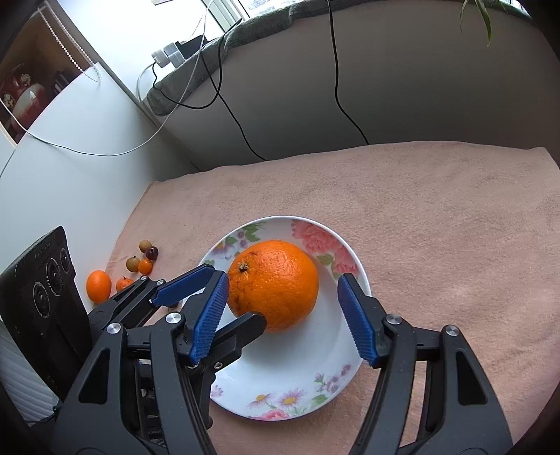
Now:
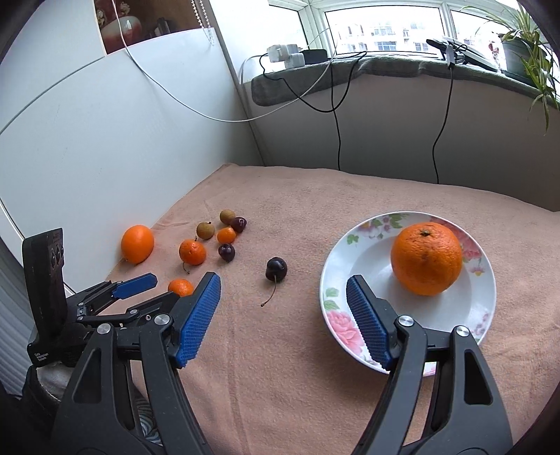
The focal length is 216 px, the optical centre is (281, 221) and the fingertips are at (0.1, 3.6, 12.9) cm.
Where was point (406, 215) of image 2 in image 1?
[263, 223]
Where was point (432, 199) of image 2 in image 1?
[322, 178]
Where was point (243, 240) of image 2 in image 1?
[157, 268]
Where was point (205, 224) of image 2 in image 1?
[130, 260]
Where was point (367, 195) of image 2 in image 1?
[248, 192]
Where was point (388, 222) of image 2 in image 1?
[244, 237]
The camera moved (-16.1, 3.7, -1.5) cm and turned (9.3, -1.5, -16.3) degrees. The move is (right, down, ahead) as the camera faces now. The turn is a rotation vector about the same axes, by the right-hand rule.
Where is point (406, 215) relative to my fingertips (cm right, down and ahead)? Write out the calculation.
Same point in image 1: (263, 223)
Lens distortion: too large to triangulate
Depth by eye ≈ 21.8 cm
Right of the camera ≈ 14.3 cm
Down from the camera ≈ -0.6 cm
Offset = (right, down, depth) - fingertips = (14.3, -0.6, 21.8) - (0.1, 3.6, 12.9) = (14.2, -4.2, 8.9) cm
If I closed now, would that point be between the fingertips? no
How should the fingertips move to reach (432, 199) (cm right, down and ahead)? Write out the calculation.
Same point in image 1: (322, 178)
Lens distortion: too large to triangulate
Depth by eye ≈ 25.9 cm
Right of the camera ≈ 22.1 cm
Down from the camera ≈ -3.1 cm
Offset = (right, down, depth) - fingertips = (22.1, -3.1, 25.9) - (0.1, 3.6, 12.9) = (22.0, -6.7, 13.0) cm
If I closed now, would that point be between the fingertips? no
